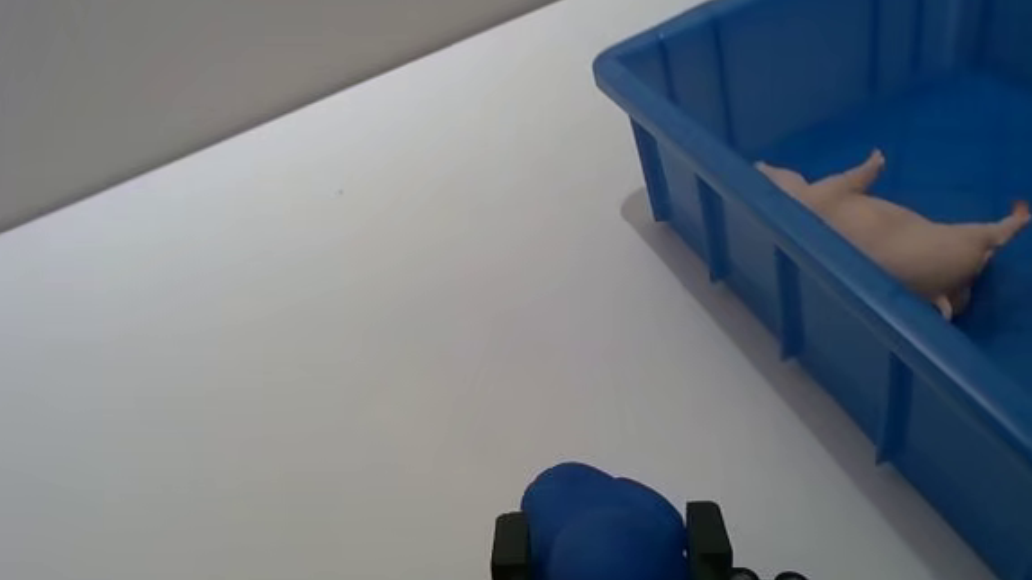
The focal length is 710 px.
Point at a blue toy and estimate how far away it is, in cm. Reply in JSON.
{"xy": [606, 564], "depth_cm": 15.4}
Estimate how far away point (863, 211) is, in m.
0.218
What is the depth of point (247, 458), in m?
0.256
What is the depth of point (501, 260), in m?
0.304
